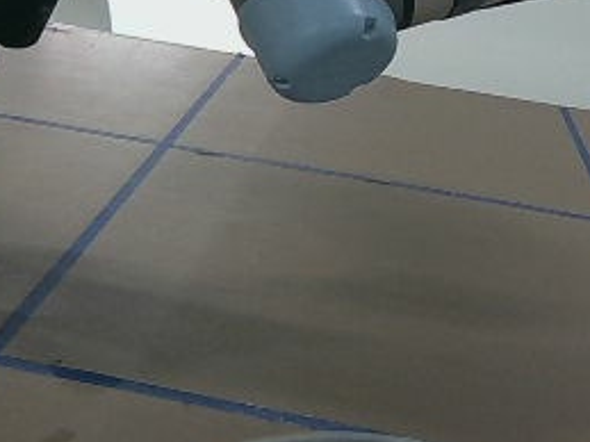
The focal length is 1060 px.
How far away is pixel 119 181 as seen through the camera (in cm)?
83.6

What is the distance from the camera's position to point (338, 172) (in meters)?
0.936

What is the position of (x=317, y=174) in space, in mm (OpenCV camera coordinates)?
(20, -41, 922)

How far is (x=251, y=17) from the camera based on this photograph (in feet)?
1.722

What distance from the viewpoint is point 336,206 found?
859 mm

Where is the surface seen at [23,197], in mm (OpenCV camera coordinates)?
(-201, -18, 779)

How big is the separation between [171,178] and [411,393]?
0.329 meters

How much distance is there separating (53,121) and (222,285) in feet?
1.098

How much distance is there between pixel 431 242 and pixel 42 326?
1.069 feet

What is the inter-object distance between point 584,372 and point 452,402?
103mm

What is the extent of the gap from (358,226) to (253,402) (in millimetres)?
276

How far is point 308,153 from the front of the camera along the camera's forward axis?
971mm

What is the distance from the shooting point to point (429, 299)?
72.1 cm

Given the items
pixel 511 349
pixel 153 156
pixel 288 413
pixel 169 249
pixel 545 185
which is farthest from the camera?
pixel 545 185

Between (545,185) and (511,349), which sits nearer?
(511,349)

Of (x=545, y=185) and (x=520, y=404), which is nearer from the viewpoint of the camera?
(x=520, y=404)

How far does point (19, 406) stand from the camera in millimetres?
534

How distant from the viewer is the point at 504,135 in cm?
112.3

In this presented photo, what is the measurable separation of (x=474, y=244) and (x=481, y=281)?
67 mm

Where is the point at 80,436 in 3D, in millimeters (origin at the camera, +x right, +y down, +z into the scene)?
(-104, 104, 521)

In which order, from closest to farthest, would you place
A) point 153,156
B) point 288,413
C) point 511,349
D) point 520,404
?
1. point 288,413
2. point 520,404
3. point 511,349
4. point 153,156

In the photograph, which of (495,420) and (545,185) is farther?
(545,185)

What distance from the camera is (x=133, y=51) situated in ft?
4.036
